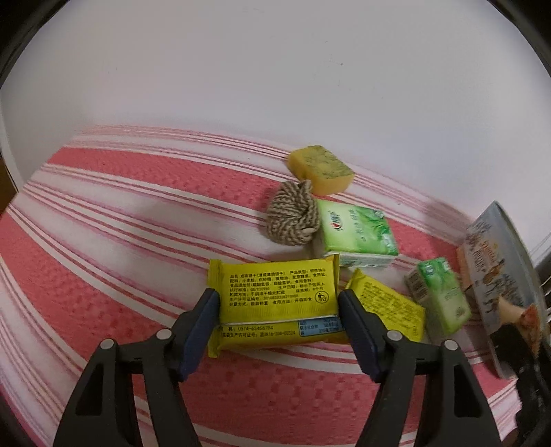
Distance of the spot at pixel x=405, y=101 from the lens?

Approx. 186 millimeters.

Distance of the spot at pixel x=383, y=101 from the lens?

Approx. 197 millimeters.

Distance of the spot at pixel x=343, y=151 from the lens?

Approx. 272 millimeters.

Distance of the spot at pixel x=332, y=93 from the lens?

Approx. 209 millimeters.

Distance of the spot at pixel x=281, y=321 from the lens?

Approx. 103 millimeters.

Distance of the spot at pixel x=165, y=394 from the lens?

Approx. 43 millimeters.

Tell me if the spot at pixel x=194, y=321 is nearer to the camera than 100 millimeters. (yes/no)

Yes.

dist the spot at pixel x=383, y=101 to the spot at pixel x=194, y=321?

Approx. 292 millimeters.

